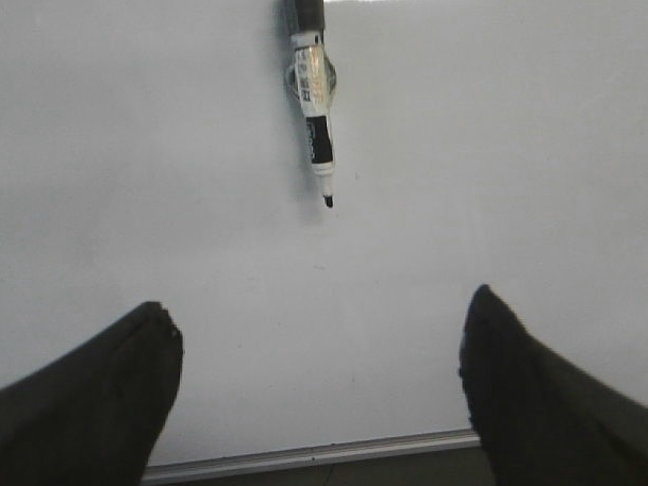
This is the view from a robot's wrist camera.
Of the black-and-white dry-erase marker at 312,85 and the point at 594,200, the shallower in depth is the black-and-white dry-erase marker at 312,85.
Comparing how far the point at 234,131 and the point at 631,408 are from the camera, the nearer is the point at 631,408.
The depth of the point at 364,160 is 33.6 cm.
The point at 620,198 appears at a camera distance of 36.1 cm.
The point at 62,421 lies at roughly 7.5 cm from the camera.
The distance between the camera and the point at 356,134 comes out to 32.9 cm.
